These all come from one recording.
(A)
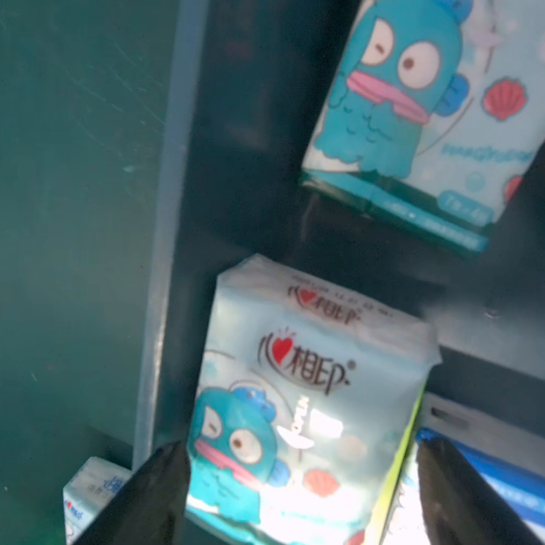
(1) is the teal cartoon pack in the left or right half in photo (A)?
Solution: Right
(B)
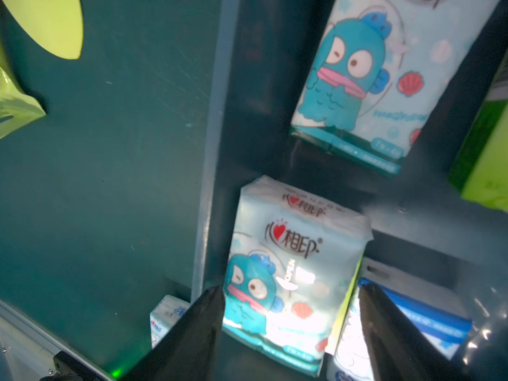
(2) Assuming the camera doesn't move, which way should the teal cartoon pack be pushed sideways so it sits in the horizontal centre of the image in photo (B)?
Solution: Left
